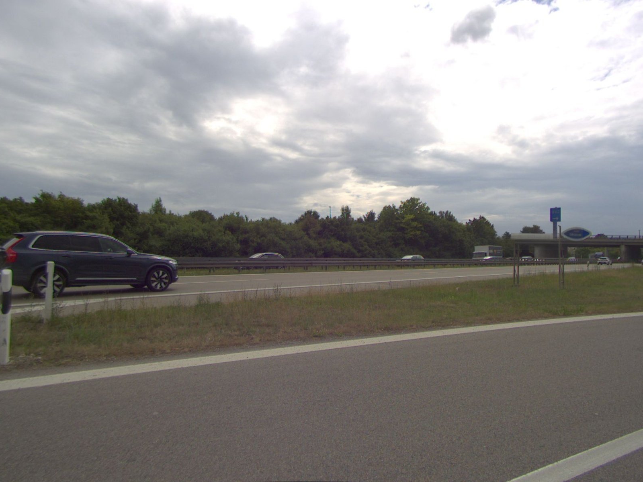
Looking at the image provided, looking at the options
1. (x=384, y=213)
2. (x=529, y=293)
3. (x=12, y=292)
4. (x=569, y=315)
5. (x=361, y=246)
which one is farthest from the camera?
(x=384, y=213)

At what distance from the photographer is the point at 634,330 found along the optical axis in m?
7.35

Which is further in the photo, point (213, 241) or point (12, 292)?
point (213, 241)

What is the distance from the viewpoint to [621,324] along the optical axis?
7895 millimetres

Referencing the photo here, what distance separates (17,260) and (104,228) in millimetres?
28096

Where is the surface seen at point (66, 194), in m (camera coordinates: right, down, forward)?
(-25.60, -4.49, 38.96)

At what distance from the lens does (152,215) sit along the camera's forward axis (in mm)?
44265

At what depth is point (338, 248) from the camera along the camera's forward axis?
5777cm

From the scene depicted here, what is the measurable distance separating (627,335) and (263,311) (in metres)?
6.70

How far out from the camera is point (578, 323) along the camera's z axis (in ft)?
25.8

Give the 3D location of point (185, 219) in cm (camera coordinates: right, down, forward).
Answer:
(-1642, -253, 4702)

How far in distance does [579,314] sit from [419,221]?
221ft

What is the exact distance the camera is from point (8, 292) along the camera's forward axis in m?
10.6

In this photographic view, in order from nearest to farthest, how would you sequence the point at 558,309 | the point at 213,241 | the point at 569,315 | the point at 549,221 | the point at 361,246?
the point at 569,315 < the point at 558,309 < the point at 549,221 < the point at 213,241 < the point at 361,246

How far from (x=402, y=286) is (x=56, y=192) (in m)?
37.6

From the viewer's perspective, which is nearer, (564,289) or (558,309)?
(558,309)

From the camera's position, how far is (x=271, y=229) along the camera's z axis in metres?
54.6

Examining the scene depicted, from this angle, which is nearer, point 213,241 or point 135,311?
point 135,311

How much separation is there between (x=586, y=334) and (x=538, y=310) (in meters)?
2.35

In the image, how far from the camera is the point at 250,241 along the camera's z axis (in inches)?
1901

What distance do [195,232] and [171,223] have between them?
379 centimetres

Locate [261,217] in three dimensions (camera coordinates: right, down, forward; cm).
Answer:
(-878, -324, 5752)

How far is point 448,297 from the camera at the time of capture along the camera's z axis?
12093mm
